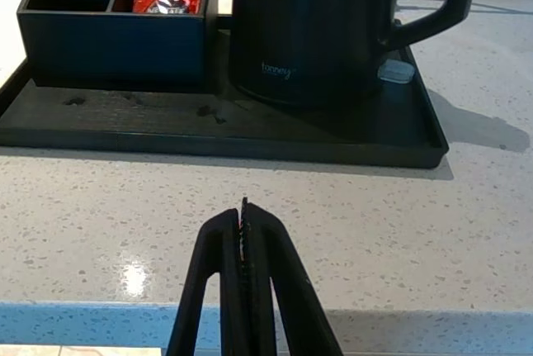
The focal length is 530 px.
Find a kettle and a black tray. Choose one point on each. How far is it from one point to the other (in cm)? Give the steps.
Kettle: at (318, 34), depth ≈ 39.9 cm
Black tray: at (380, 133), depth ≈ 39.7 cm
Gap in the image plane ≈ 8.8 cm
Depth gap = 39.9 - 39.7 = 0.2 cm
Distance = √(gap in the image plane² + depth gap²) = √(8.8² + 0.2²) = 8.8 cm
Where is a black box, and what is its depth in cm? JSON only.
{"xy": [94, 44], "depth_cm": 46.1}
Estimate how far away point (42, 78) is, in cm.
48.9
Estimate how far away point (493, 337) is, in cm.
28.5
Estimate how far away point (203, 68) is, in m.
0.465
